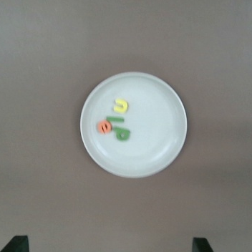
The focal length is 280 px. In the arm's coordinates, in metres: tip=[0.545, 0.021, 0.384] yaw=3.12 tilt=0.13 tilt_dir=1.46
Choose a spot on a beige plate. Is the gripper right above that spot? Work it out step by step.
Beige plate: pixel (133, 125)
Going straight down, the gripper lands at: (126, 125)
Error right in the picture ~ 0.015 m
Error up in the picture ~ 0.001 m
Picture right, in the arm's axes = (cos(yaw), sin(yaw)) = (cos(3.12), sin(3.12)) = (-1.000, 0.022)
Picture up, in the arm's axes = (-sin(yaw), cos(yaw)) = (-0.022, -1.000)
Move = error right * picture right + error up * picture up = 0.015 * (-1.000, 0.022) + 0.001 * (-0.022, -1.000) = (-0.015, -0.001) m
Goal = tip + move = (0.545, 0.021) + (-0.015, -0.001) = (0.530, 0.020) m
Distance to move = sqrt((-0.015)**2 + (-0.001)**2) = 0.015 m
Lined up (within 0.02 m)? 0.015 < 0.02, so yes
